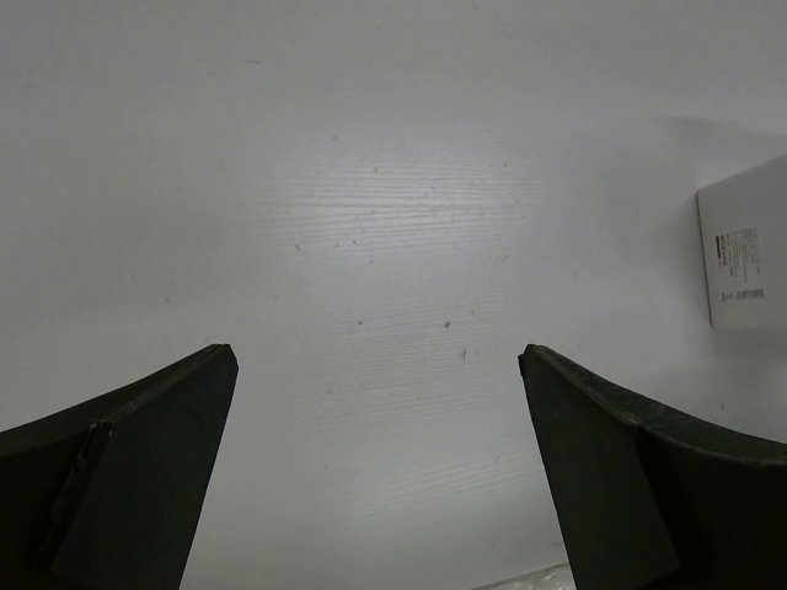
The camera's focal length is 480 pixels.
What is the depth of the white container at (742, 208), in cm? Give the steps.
Actual size: about 13.8 cm
Edge pixels: (742, 173), (742, 328)
Size in the image = 328 - 173 = 155 px
Distance = focal length * actual size / size in the image = 480 * 13.8 / 155 = 42.7 cm
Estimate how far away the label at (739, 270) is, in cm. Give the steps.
Actual size: about 6.3 cm
Edge pixels: (736, 232), (743, 301)
Size in the image = sqrt((743 - 736)^2 + (301 - 232)^2) = 69 px
Distance = focal length * actual size / size in the image = 480 * 6.3 / 69 = 43.8 cm
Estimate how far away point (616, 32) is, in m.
0.464
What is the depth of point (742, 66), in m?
0.504
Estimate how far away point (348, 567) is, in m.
0.347
